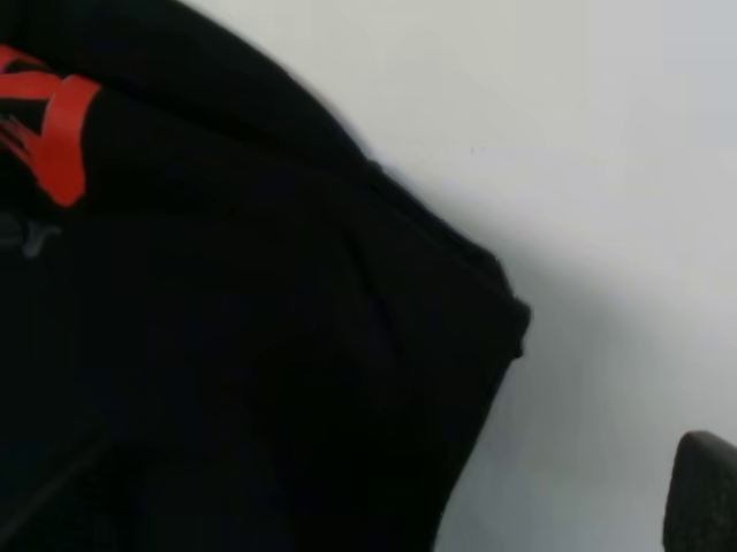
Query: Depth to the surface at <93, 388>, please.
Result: Approx. 19.7 cm.
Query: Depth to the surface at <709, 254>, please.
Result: Approx. 20.5 cm.
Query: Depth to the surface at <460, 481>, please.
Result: Approx. 21.1 cm.
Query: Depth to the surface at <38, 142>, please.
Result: Approx. 18.6 cm.
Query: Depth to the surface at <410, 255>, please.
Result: Approx. 19.7 cm.
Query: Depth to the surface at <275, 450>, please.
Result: Approx. 20.1 cm.
